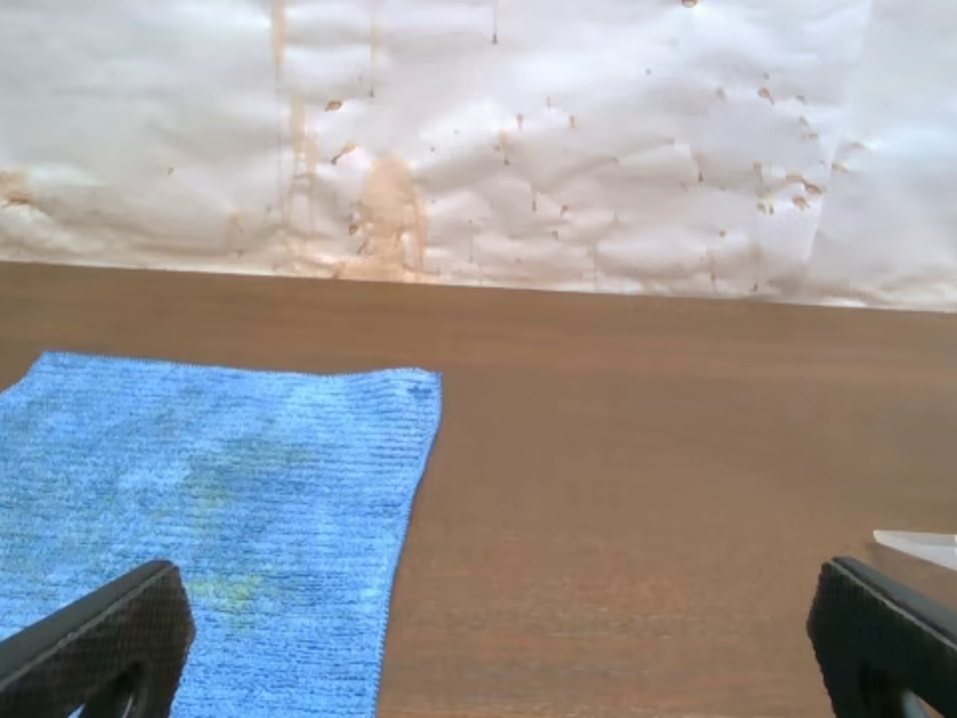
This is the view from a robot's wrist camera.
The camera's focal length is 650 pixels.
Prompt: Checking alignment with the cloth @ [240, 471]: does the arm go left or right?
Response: Left

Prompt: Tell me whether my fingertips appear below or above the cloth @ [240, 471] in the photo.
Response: Below

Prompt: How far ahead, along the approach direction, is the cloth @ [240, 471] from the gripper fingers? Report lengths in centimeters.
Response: Approx. 22.3 centimetres

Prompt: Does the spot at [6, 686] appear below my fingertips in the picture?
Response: Yes

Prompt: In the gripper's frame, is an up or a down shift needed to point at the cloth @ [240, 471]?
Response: Down

